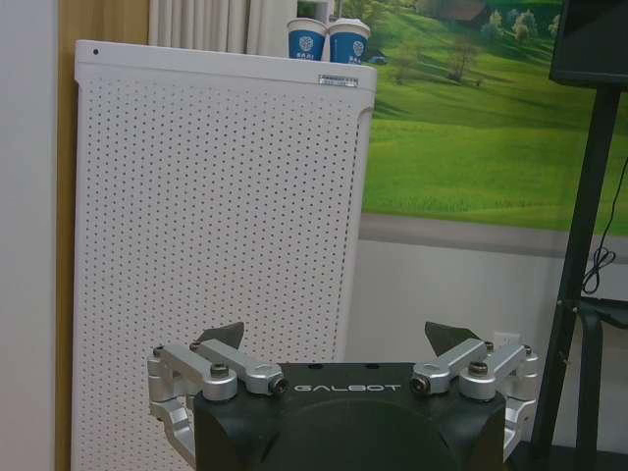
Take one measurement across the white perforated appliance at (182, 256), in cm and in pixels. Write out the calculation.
True span ≈ 53.7 cm
Edges: (76, 256), (353, 258)
Apparent span = √((353 - 76)² + (258 - 256)²) = 277 px
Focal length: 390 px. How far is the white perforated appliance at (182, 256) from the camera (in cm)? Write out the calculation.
Distance from the camera = focal length · true span / apparent span = 390 · 53.7 / 277 = 75.6 cm
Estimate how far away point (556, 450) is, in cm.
120.8
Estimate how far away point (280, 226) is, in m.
0.72
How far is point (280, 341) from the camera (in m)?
0.76
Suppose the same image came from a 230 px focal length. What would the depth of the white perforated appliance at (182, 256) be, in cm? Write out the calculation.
Distance from the camera = focal length · true span / apparent span = 230 · 53.7 / 277 = 44.6 cm
